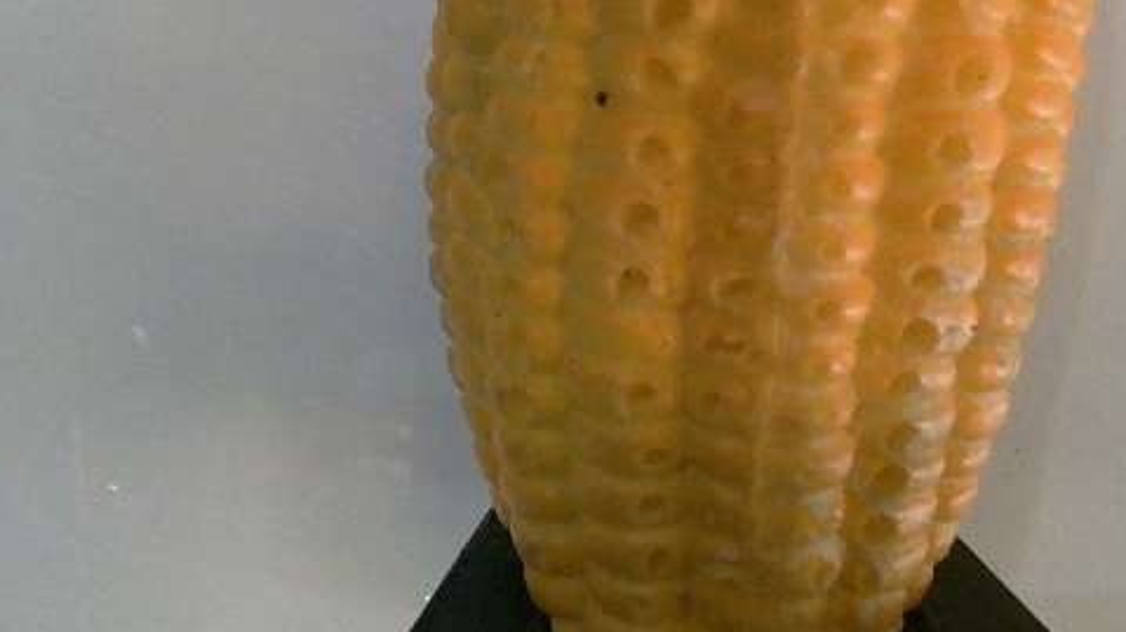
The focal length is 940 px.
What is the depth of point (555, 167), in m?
0.060
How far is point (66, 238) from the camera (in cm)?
12.3
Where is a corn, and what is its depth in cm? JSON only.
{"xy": [760, 198], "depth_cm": 5.8}
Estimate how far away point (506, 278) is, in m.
0.063
